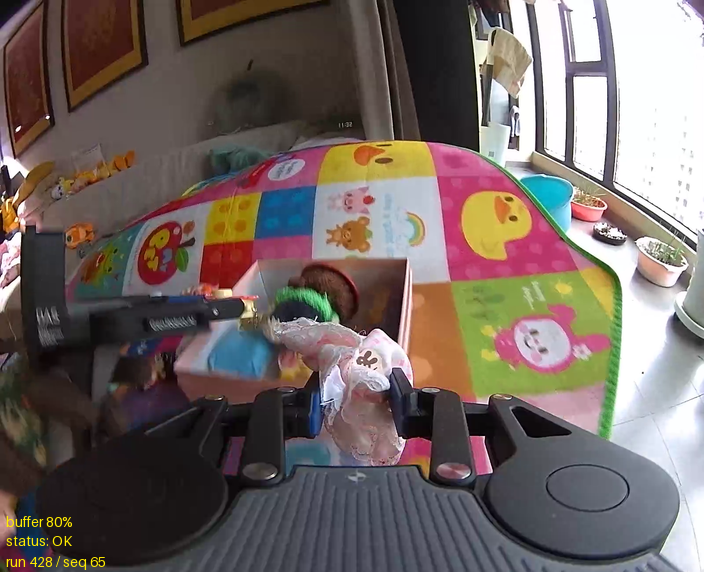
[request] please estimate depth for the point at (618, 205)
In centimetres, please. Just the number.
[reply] 171.1
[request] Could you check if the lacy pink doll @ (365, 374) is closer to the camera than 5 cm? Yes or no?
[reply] No.
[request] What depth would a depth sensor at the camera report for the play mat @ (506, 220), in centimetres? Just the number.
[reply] 46.8
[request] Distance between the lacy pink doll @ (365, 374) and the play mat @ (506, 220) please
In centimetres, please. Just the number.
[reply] 44.4
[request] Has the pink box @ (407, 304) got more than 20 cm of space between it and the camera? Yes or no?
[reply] Yes.
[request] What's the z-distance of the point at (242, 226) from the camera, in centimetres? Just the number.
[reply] 52.9
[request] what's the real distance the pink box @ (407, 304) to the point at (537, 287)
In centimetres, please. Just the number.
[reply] 21.6
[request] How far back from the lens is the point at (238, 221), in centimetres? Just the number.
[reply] 53.3
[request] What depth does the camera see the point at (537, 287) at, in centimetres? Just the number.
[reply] 39.6
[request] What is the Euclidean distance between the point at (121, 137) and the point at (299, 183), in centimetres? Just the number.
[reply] 151.1
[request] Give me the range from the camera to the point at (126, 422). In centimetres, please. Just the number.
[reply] 28.6
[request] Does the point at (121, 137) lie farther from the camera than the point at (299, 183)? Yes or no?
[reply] Yes.
